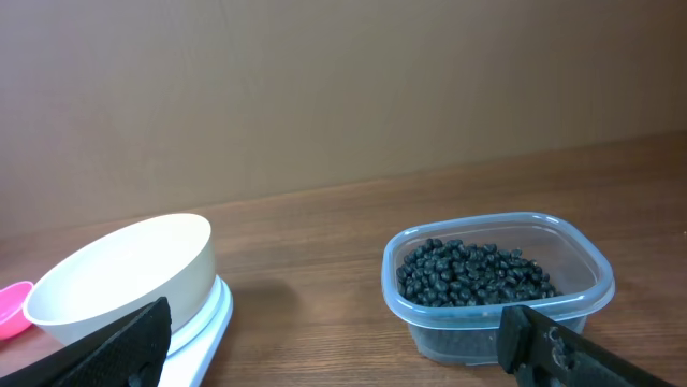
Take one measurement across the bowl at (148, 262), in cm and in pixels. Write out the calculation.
True size ≈ 16.6 cm
Edge pixels: (33, 289), (214, 268)
Size in the image = sqrt((214 - 33)^2 + (289 - 268)^2) = 182 px
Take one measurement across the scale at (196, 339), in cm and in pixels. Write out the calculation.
True size ≈ 3.7 cm
Edge pixels: (181, 328), (217, 345)
Size in the image = sqrt((217 - 181)^2 + (345 - 328)^2) = 40 px
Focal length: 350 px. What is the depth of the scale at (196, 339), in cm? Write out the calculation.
Depth = focal length * true size / size in the image = 350 * 3.7 / 40 = 32.4 cm
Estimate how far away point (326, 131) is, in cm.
60.6
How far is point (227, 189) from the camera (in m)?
0.675
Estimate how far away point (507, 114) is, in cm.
56.4
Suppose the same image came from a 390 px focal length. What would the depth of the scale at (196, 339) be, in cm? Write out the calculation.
Depth = focal length * true size / size in the image = 390 * 3.7 / 40 = 36.1 cm
